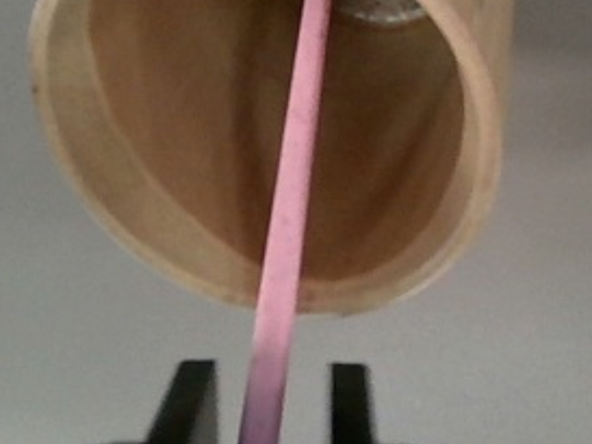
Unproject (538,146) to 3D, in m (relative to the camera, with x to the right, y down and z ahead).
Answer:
(0.079, -0.025, 0.271)

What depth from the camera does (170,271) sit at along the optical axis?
0.535 feet

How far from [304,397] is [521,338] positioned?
0.333ft

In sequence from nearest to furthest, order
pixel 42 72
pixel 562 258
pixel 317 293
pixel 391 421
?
pixel 42 72 → pixel 317 293 → pixel 562 258 → pixel 391 421

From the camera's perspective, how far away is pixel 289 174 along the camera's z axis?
0.168 m

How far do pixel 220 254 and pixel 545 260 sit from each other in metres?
0.168

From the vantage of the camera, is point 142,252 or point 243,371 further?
point 243,371

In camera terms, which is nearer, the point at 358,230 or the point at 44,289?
the point at 358,230

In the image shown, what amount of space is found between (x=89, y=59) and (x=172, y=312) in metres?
0.224

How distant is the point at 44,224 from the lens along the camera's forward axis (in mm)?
349

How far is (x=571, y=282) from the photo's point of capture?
0.302 meters

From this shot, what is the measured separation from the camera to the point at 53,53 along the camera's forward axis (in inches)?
5.54

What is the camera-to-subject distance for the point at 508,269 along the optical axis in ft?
1.003

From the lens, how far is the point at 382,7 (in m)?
0.240

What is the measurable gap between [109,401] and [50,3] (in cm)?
30.7

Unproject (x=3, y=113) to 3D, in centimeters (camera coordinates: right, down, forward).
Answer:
(-11.0, -4.1, 31.8)

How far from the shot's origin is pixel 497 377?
340 millimetres

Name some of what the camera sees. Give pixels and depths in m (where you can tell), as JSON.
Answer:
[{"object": "brown cup", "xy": [280, 42]}, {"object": "stick", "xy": [289, 256], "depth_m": 0.158}]
